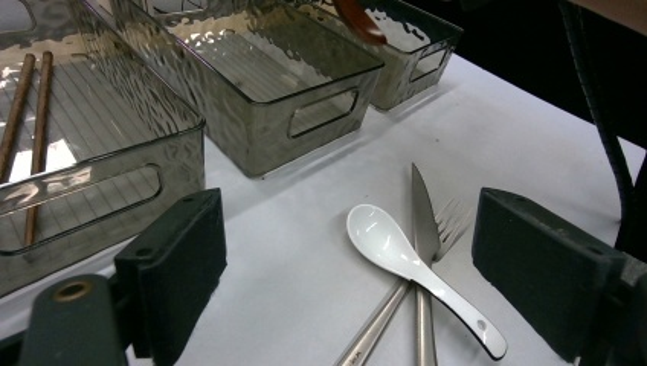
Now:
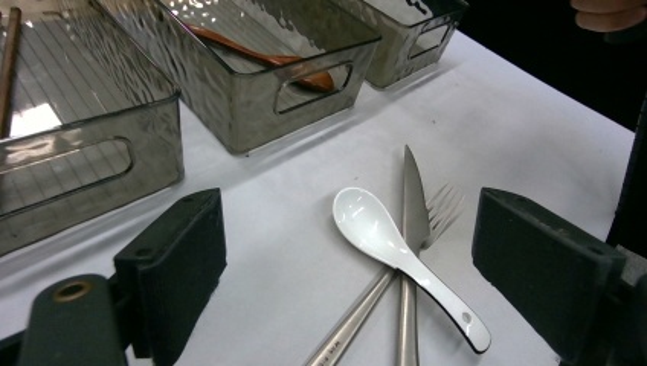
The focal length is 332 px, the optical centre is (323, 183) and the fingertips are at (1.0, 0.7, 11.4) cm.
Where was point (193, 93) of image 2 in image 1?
[211, 122]
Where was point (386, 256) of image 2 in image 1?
[400, 269]
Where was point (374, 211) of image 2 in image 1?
[386, 226]
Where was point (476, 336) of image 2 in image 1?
[493, 343]
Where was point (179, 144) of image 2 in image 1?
[202, 169]
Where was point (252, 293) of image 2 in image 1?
[273, 307]
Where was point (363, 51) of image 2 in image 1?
[368, 77]
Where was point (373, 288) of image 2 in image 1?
[389, 299]
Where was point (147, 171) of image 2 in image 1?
[172, 195]
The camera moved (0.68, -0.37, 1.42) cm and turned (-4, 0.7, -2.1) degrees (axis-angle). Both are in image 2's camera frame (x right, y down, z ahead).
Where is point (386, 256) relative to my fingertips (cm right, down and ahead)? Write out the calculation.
Match in image 1: (400, 269)
Lens distortion: small
Without the rotation = (400, 269) rotated by (4, -0.7, 2.1) degrees = (392, 247)
Disparity in y = 247 - 256 = -9 px, too small to triangulate
Depth ≈ 22.5 cm
Right of the camera = (x - centre x) · depth / focal length = (386 - 323) · 22.5 / 332 = 4.3 cm
Down from the camera = (y - centre y) · depth / focal length = (256 - 183) · 22.5 / 332 = 4.9 cm
From the fingertips = (right, down, depth) - fingertips = (4.3, 4.9, 22.5) - (1.0, 0.7, 11.4) = (3.3, 4.2, 11.1) cm
Between the fingers? no
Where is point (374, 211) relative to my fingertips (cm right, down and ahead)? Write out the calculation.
Match in image 1: (386, 226)
Lens distortion: small
Without the rotation = (386, 226) rotated by (4, -0.7, 2.1) degrees = (380, 205)
Disparity in x = 380 - 374 = 6 px, too small to triangulate
Depth ≈ 24.8 cm
Right of the camera = (x - centre x) · depth / focal length = (374 - 323) · 24.8 / 332 = 3.8 cm
Down from the camera = (y - centre y) · depth / focal length = (211 - 183) · 24.8 / 332 = 2.1 cm
From the fingertips = (right, down, depth) - fingertips = (3.8, 2.1, 24.8) - (1.0, 0.7, 11.4) = (2.8, 1.4, 13.4) cm
Between the fingers? no
